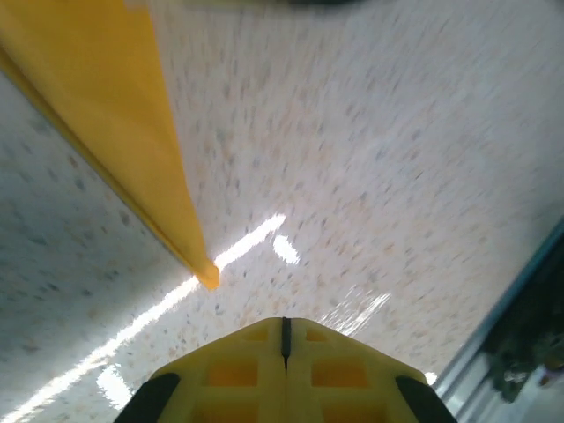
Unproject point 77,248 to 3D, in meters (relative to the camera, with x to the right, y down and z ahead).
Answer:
(-0.062, 0.011, 0.103)

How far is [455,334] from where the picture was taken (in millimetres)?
227

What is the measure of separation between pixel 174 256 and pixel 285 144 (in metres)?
0.06

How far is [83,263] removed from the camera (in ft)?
0.34

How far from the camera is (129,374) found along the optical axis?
11.7 cm

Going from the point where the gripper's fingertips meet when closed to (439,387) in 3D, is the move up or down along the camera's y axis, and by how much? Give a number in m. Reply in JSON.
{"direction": "down", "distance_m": 0.083}

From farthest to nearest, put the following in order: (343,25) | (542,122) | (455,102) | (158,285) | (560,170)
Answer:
(560,170)
(542,122)
(455,102)
(343,25)
(158,285)

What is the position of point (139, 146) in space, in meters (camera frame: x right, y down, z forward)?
(-0.045, -0.020, 0.108)

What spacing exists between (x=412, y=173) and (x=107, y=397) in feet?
0.55

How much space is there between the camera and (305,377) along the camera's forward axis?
6.2 centimetres

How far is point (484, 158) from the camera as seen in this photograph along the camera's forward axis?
216 mm

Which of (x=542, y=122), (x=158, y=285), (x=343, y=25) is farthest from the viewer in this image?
(x=542, y=122)

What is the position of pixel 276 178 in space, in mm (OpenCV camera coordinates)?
(-2, -13, 137)

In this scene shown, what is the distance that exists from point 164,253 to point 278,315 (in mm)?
57

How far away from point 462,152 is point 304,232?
0.12 m

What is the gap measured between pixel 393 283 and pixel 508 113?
0.466 feet

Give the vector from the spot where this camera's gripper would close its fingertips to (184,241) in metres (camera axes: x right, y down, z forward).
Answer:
(-0.036, -0.024, 0.028)

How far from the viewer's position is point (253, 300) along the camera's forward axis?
13.9 cm

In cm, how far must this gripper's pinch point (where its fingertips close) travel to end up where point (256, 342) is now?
2.0

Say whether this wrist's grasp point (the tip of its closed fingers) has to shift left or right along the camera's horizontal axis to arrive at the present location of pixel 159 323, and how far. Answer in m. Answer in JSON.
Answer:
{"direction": "left", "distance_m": 0.044}

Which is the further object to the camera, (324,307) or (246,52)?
(324,307)

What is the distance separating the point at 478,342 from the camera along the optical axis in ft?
0.81

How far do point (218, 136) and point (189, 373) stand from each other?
0.08 metres

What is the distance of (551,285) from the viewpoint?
27.4 cm

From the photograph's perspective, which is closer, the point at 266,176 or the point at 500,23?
the point at 266,176

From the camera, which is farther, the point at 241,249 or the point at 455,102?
the point at 455,102

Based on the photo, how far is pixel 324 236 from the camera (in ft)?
0.51
